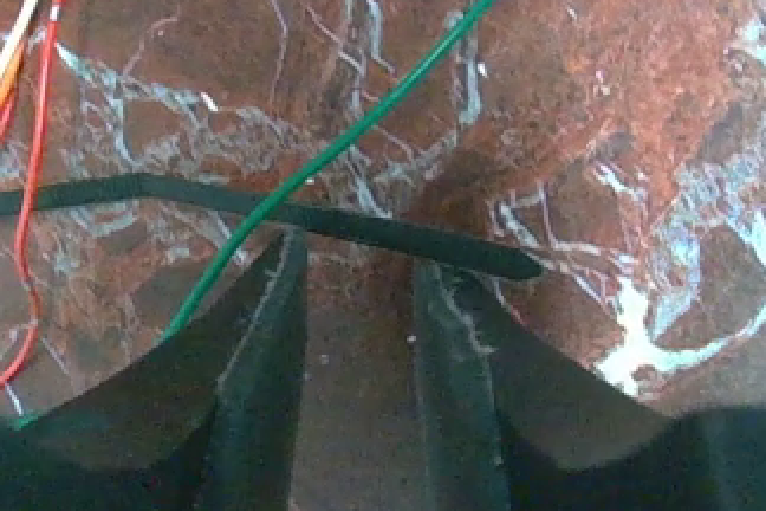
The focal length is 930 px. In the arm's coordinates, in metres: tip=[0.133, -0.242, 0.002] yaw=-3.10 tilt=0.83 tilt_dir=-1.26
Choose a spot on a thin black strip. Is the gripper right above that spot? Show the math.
Thin black strip: at (410, 240)
Where the gripper would land: (345, 236)
Offset right in the image ≈ 0.012 m
Offset up in the image ≈ 0.000 m
Image right, in the arm's axes = (cos(yaw), sin(yaw)) = (cos(-3.10), sin(-3.10)) = (-0.999, -0.042)
Image up, in the arm's axes = (-sin(yaw), cos(yaw)) = (0.042, -0.999)
Move = offset right × image right + offset up × image up = 0.012 × (-0.999, -0.042) + 0.000 × (0.042, -0.999) = (-0.012, -0.001) m
Goal = tip + move = (0.133, -0.242) + (-0.012, -0.001) = (0.121, -0.243) m
Distance to move = √((-0.012)² + (-0.001)²) = 0.012 m
Lined up (within 0.02 m)? 0.012 < 0.02, so yes
